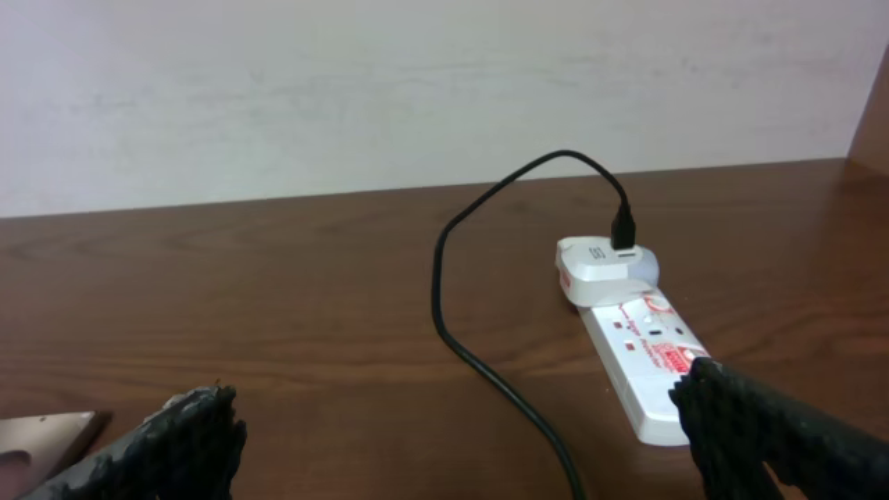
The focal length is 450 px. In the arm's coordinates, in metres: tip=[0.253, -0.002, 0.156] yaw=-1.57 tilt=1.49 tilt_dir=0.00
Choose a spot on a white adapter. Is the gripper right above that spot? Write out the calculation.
White adapter: pixel (646, 345)
Where the gripper would land: below the picture
Gap right in the picture ~ 0.131 m
Gap up in the picture ~ 0.166 m
Picture right, in the arm's axes = (cos(yaw), sin(yaw)) = (cos(-1.57), sin(-1.57)) = (0.001, -1.000)
Picture up, in the arm's axes = (-sin(yaw), cos(yaw)) = (1.000, 0.001)
Move = gap right * picture right + gap up * picture up = 0.131 * (0.001, -1.000) + 0.166 * (1.000, 0.001) = (0.166, -0.131) m
Goal = tip + move = (0.253, -0.002) + (0.166, -0.131) = (0.419, -0.133) m
Distance to move = sqrt(0.166**2 + (-0.131)**2) = 0.211 m
Lined up (within 0.02 m)? 0.211 >= 0.02, so no
